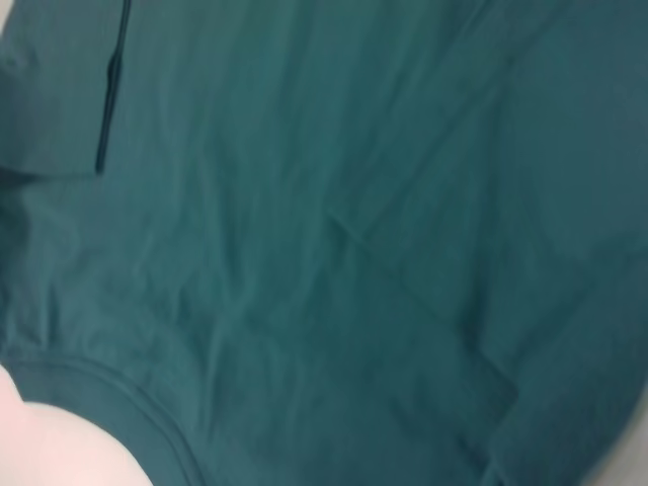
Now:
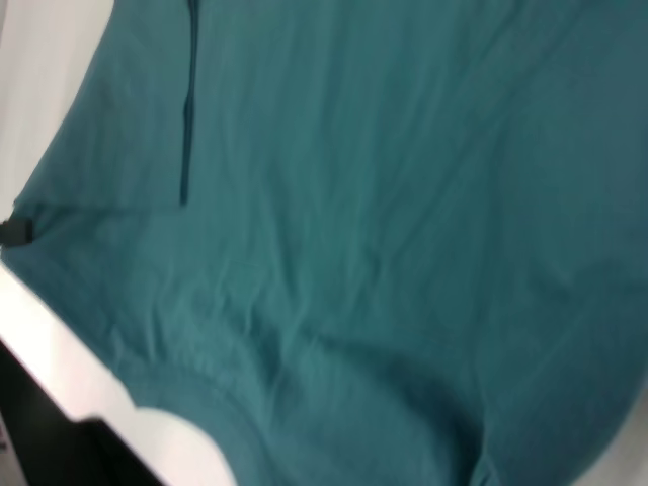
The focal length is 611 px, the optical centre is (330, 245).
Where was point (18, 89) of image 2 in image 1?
out of view
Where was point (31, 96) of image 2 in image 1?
out of view
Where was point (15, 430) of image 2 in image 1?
out of view
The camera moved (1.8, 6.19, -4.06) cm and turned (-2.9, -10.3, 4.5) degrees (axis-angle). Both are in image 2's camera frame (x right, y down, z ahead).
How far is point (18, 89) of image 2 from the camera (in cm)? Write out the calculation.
In image 1: out of view, so can't triangulate
Depth by eye ≈ 67.8 cm
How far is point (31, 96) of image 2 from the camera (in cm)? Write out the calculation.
In image 1: out of view, so can't triangulate
Depth by eye ≈ 64.2 cm
